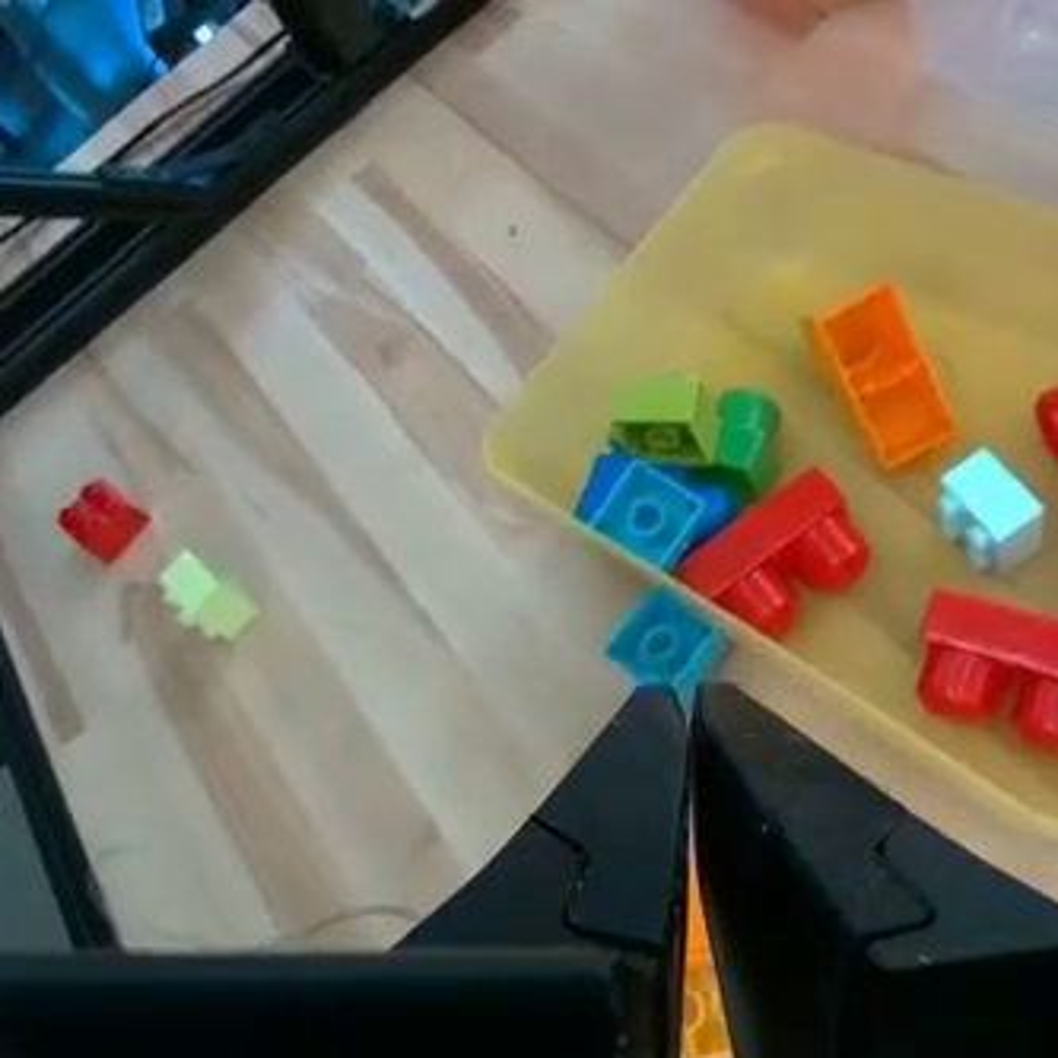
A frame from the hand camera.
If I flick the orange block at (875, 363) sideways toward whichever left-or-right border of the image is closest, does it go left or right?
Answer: right
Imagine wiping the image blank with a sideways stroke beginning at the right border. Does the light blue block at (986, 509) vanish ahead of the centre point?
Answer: yes
